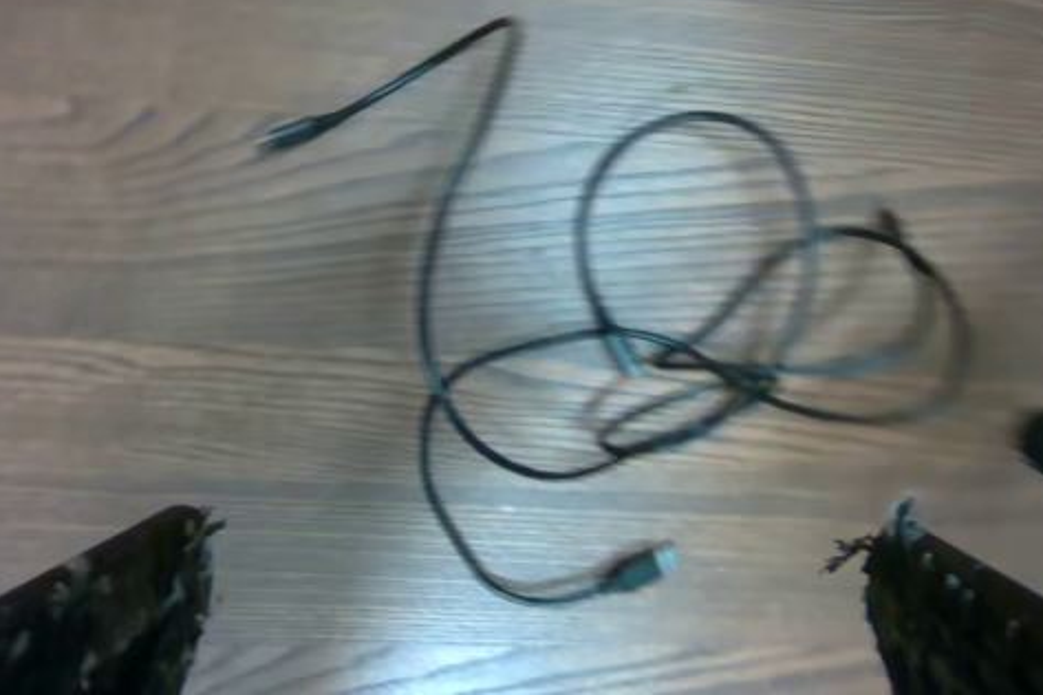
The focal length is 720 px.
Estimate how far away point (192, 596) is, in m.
0.09
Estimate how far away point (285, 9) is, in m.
0.37
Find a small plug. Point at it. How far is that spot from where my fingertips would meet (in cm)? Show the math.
Where the fingertips would meet: pixel (541, 553), depth ≈ 9.5 cm
Small plug: pixel (642, 565), depth ≈ 40.1 cm
Ahead = object depth - fingertip depth = 40.1 - 9.5 = 30.6 cm
Right of the fingertips ≈ 5.4 cm
Down from the fingertips ≈ 11.5 cm
Total distance = √(ahead² + right² + down²) = √(30.6² + 5.4² + 11.5²) = 33.1 cm
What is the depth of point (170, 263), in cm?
36.8
